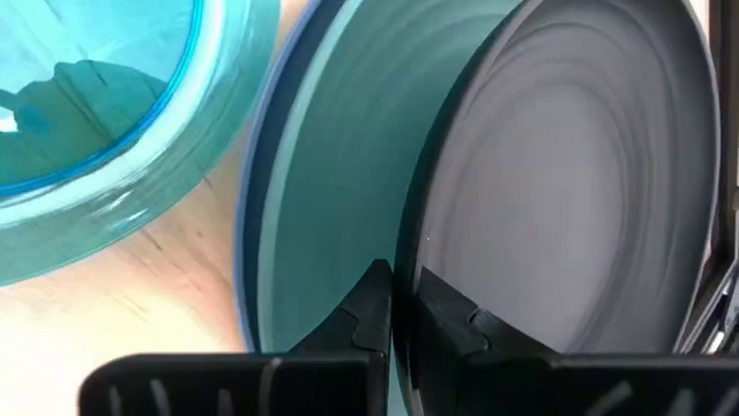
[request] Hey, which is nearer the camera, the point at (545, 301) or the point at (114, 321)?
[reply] the point at (114, 321)
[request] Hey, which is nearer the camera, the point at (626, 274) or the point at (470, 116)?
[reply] the point at (470, 116)
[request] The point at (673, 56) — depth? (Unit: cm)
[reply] 15.9cm
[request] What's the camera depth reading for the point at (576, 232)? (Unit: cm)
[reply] 16.3cm
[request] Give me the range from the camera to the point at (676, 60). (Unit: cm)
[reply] 16.1cm
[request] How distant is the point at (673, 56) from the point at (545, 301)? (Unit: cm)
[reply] 11.9cm
